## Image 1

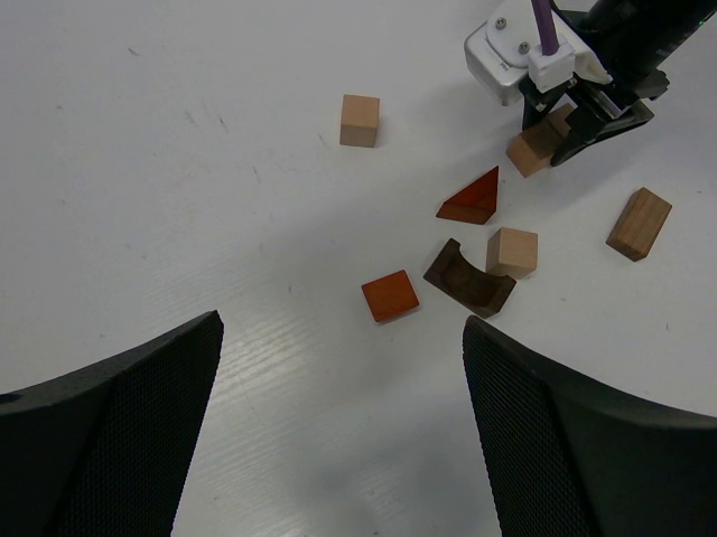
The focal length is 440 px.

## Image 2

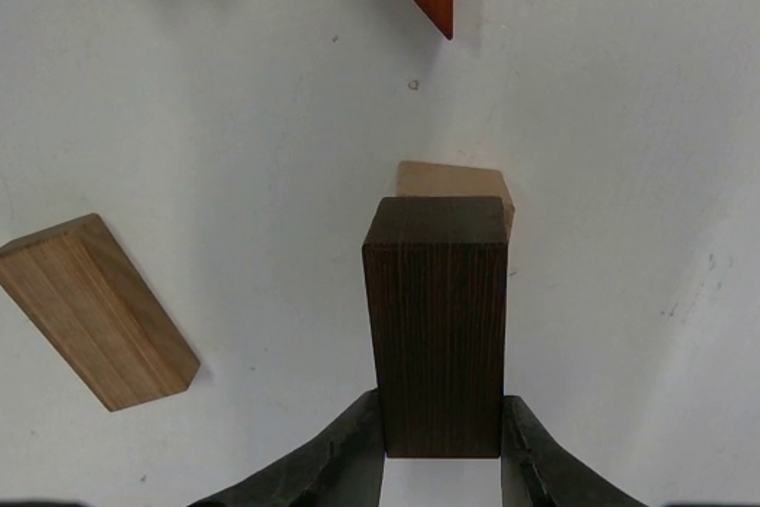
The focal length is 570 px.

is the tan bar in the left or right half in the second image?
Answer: left
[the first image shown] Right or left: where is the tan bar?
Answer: right
